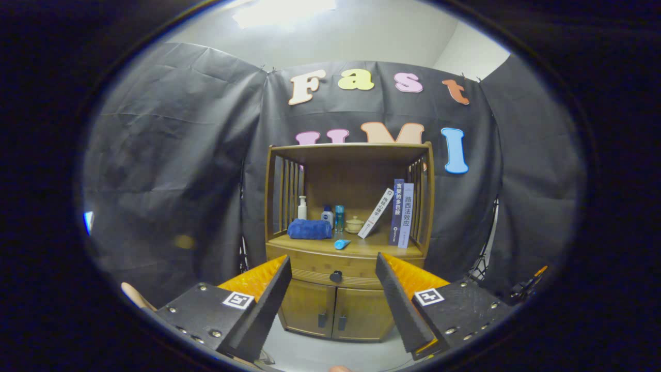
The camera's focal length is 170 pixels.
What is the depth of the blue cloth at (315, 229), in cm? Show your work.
Real size ≈ 16.7 cm
Edge pixels: (288, 228), (331, 230)
Size in pixels = √((331 − 288)² + (230 − 228)²) = 43 px
Depth = focal length × real size / size in pixels = 170 × 16.7 / 43 = 66.0 cm
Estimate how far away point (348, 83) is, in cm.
92.1
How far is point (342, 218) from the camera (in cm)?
76.0
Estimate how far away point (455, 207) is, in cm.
76.3
